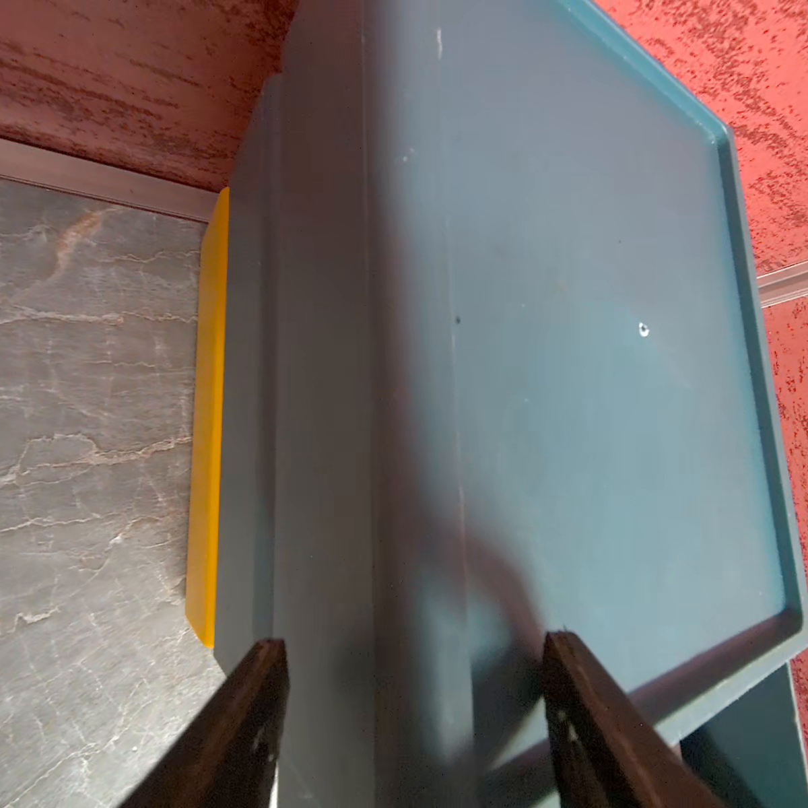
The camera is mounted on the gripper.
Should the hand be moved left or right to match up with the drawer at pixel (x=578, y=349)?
Right, judging by the image.

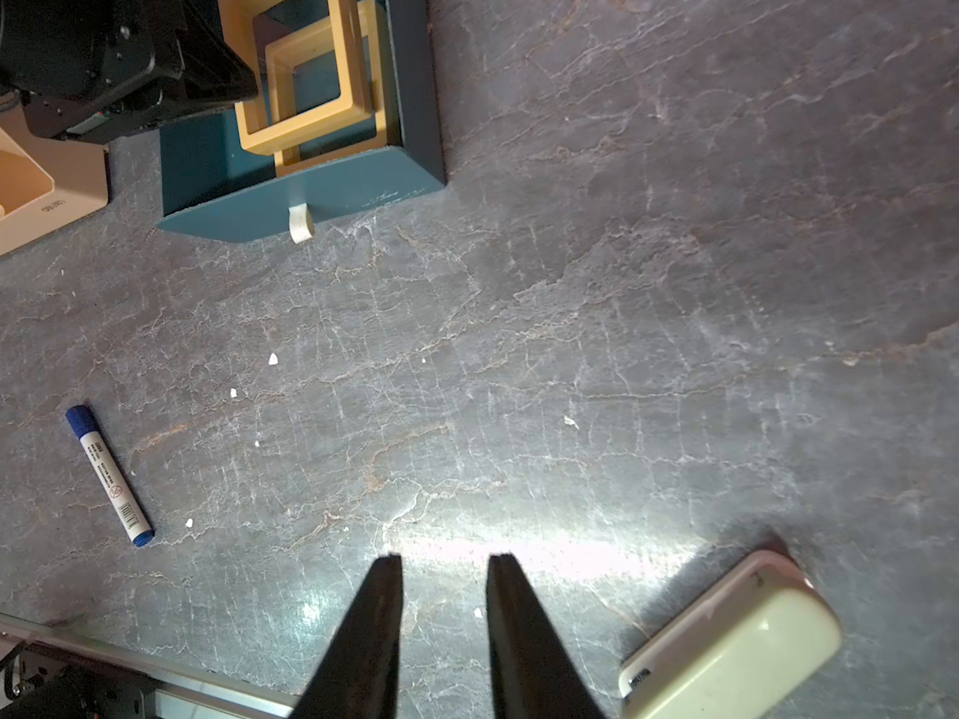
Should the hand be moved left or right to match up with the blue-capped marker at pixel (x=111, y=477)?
Left, judging by the image.

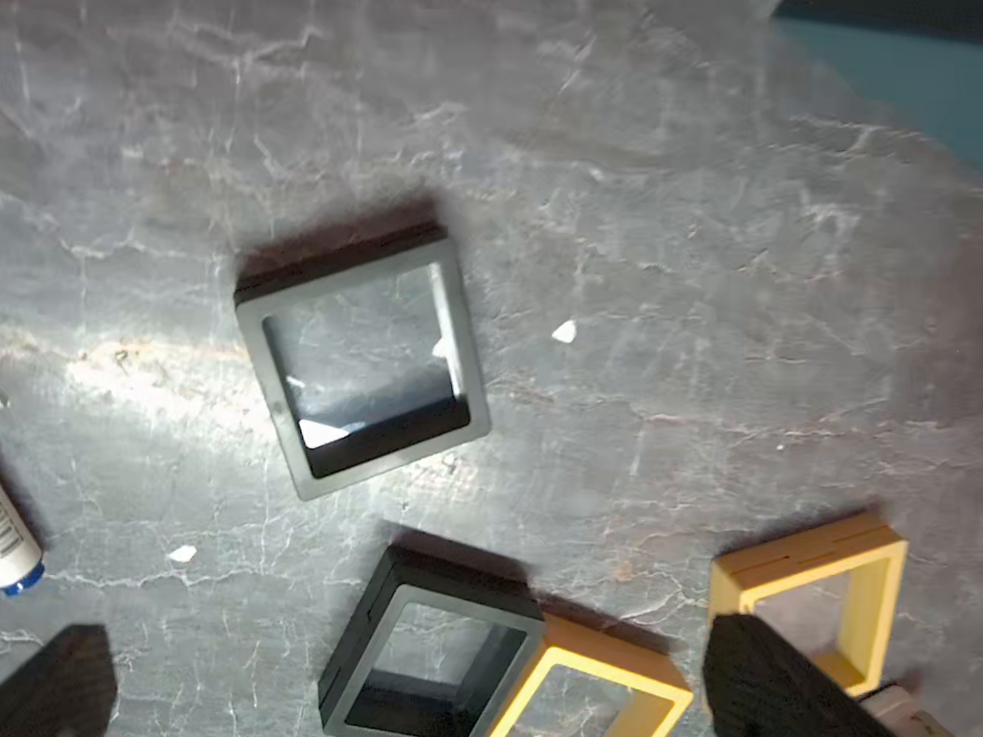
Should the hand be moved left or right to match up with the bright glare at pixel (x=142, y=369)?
Left, judging by the image.

